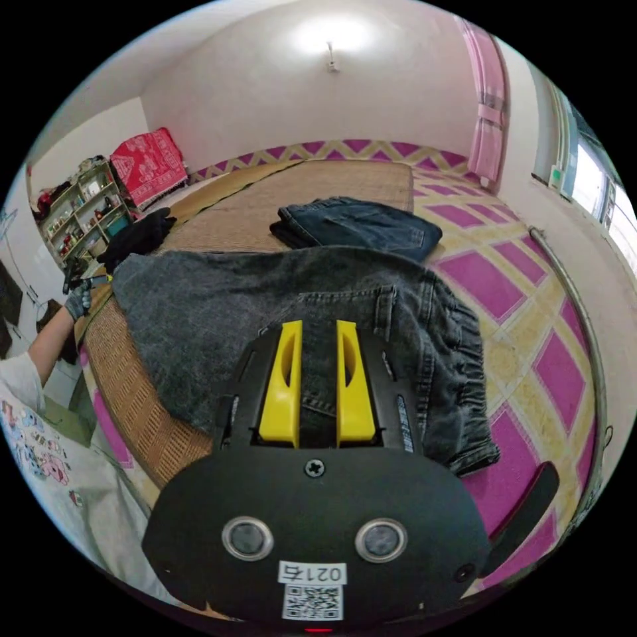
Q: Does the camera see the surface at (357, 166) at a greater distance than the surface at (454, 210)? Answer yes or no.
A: Yes.
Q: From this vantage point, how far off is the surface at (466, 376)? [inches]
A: About 6.9 in.
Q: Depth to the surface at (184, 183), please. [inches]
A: About 68.8 in.
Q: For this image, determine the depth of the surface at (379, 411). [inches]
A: About 2.6 in.
